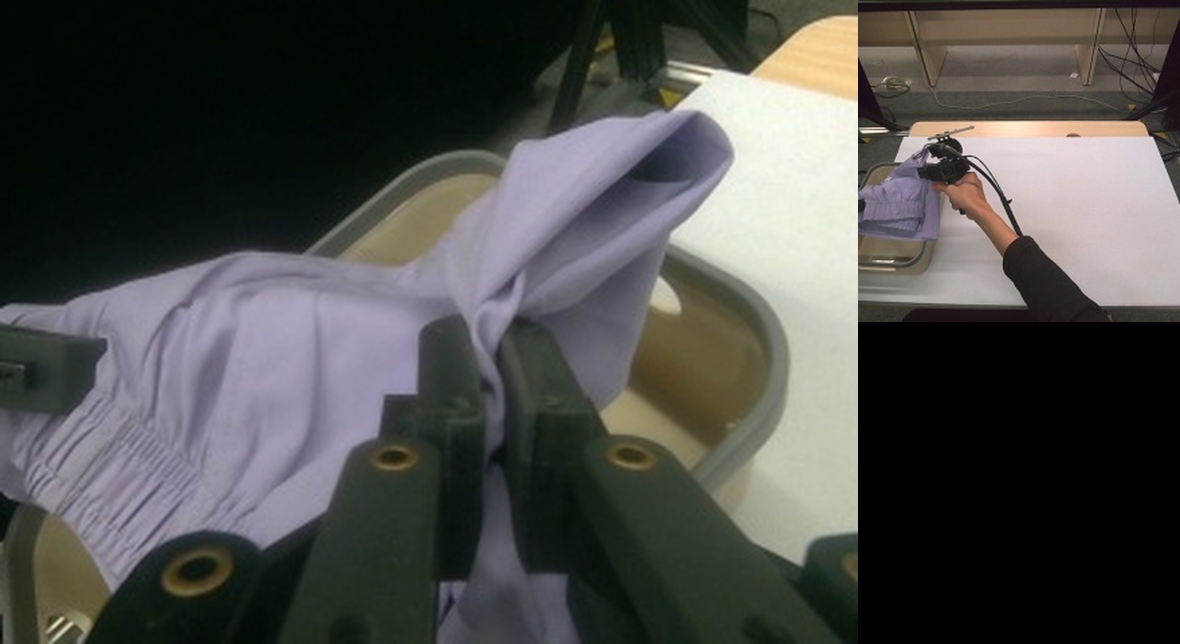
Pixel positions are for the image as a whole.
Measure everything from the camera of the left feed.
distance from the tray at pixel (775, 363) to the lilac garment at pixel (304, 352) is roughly 13.0cm
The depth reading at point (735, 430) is 15.5cm.
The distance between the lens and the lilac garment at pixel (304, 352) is 15.5cm.
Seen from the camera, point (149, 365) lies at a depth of 17.3cm.
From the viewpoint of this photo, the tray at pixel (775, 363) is 16.1cm away.
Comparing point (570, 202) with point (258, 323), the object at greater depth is point (258, 323).
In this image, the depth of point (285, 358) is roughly 15.9cm.
